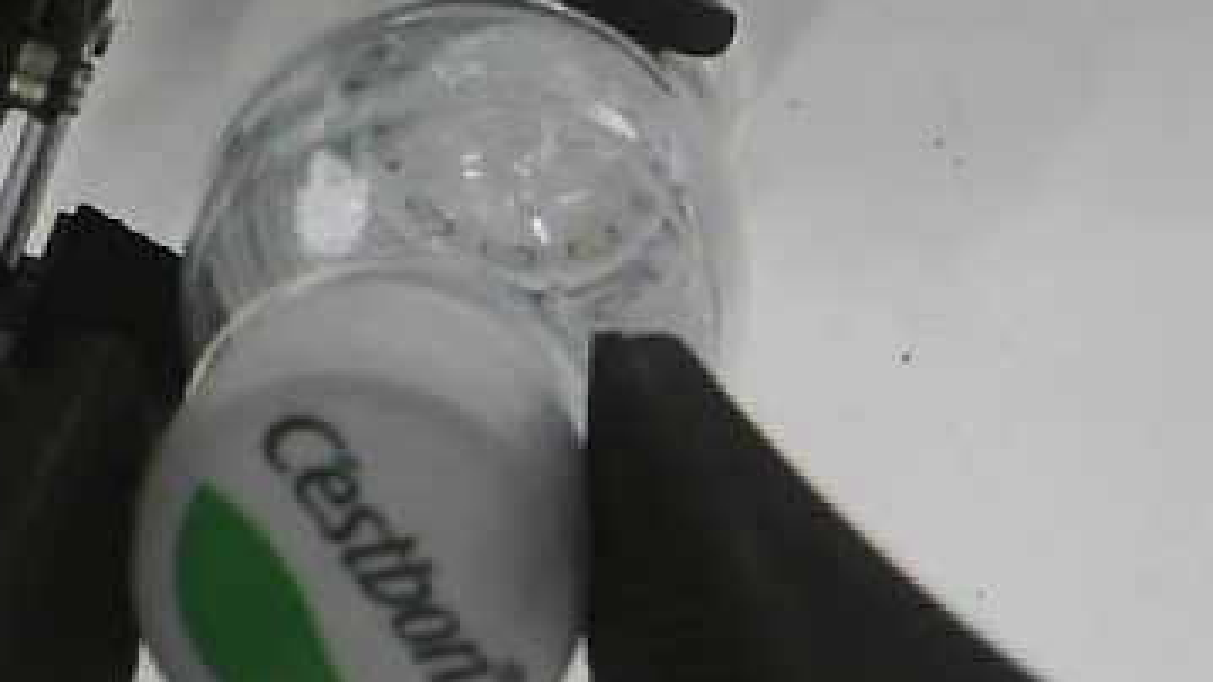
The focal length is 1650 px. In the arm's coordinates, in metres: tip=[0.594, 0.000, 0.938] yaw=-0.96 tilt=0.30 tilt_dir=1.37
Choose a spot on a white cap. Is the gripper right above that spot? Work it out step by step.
White cap: at (363, 538)
Where the gripper would land: (370, 464)
Gap right in the image ≈ 0.002 m
Gap up in the image ≈ 0.003 m
Image right, in the arm's axes = (cos(yaw), sin(yaw)) = (cos(-0.96), sin(-0.96)) = (0.574, -0.819)
Image up, in the arm's axes = (-sin(yaw), cos(yaw)) = (0.819, 0.574)
Move = gap right * image right + gap up * image up = 0.002 * (0.574, -0.819) + 0.003 * (0.819, 0.574) = (0.004, 0.000) m
Target = tip + move = (0.594, 0.000) + (0.004, 0.000) = (0.598, 0.000) m
Length of the move = sqrt(0.004^2 + 0.000^2) = 0.004 m
Lined up (within 0.02 m)? 0.004 < 0.02, so yes
